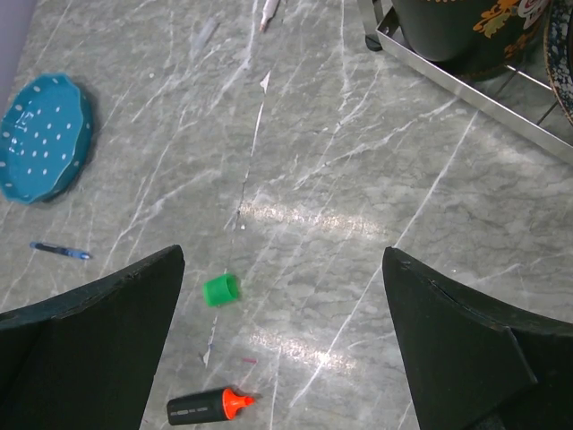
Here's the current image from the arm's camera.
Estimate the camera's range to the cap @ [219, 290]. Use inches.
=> roughly 13.7 inches
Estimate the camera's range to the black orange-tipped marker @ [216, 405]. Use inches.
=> roughly 12.8 inches
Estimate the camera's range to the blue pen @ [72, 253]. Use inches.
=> roughly 18.0 inches
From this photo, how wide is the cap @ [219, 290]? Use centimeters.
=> roughly 3.4 centimeters
